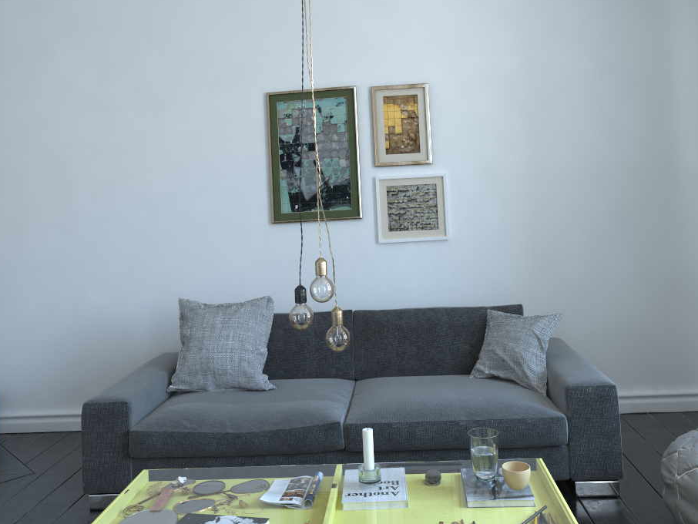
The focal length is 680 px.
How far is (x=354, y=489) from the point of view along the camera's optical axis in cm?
1172

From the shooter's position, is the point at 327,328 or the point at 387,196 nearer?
the point at 327,328

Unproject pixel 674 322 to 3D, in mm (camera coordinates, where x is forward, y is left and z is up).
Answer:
(4077, -1935, -356)

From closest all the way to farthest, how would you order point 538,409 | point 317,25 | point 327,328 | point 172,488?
point 538,409
point 327,328
point 317,25
point 172,488

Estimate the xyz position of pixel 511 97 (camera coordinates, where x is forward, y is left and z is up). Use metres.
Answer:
(4.03, -0.99, 1.00)

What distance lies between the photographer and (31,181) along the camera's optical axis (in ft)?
14.1

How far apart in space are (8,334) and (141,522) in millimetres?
7248

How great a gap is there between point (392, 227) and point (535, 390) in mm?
1297

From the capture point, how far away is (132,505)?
10.9 meters

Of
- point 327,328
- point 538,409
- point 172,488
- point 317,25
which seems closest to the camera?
point 538,409

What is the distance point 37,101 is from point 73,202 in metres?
0.69

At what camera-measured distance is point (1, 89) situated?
426 centimetres

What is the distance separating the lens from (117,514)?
10.7m

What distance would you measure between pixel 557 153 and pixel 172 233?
242 centimetres

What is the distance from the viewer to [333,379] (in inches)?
149

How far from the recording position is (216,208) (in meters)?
4.22

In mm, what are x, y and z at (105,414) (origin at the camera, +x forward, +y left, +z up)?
(3160, 1085, -672)

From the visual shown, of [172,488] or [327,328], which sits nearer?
[327,328]

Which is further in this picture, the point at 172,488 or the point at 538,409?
the point at 172,488

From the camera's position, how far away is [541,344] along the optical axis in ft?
11.2

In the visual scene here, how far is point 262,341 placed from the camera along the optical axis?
12.1 feet

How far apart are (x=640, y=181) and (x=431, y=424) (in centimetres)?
207

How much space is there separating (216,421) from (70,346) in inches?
64.9
